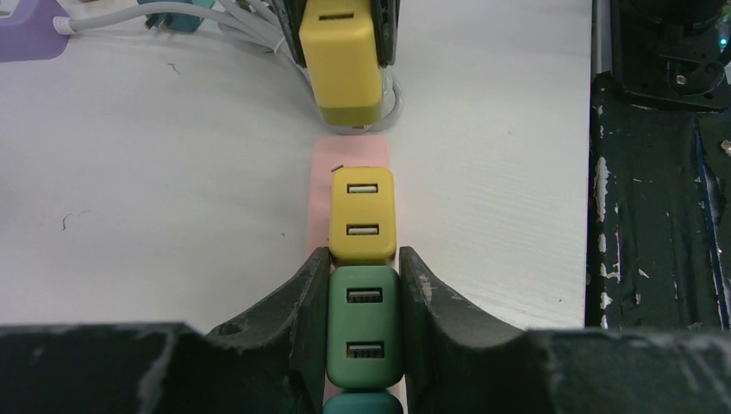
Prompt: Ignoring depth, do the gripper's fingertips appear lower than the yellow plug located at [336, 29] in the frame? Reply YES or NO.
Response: YES.

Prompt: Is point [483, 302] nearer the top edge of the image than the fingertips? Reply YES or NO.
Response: NO.

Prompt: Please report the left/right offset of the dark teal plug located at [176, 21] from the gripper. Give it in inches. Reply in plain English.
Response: The side-to-side move that centers the gripper on the dark teal plug located at [176, 21] is 6 inches to the left.

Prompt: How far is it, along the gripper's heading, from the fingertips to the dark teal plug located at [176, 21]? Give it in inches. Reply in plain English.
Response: Looking down the gripper's axis, the fingertips are behind the dark teal plug located at [176, 21] by 9 inches.

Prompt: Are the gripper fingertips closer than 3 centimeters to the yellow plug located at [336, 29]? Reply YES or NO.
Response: NO

